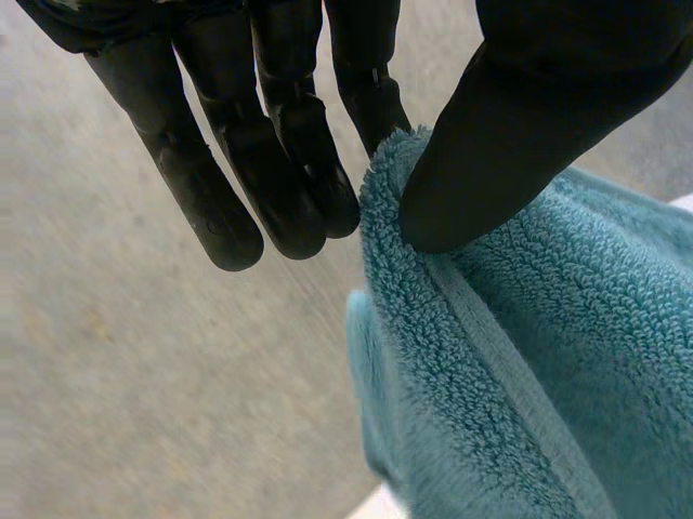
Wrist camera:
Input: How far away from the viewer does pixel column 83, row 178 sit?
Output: Maybe 562 mm.
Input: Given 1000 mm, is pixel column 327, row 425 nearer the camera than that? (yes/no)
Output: Yes.
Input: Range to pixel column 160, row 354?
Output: 547 mm from the camera.
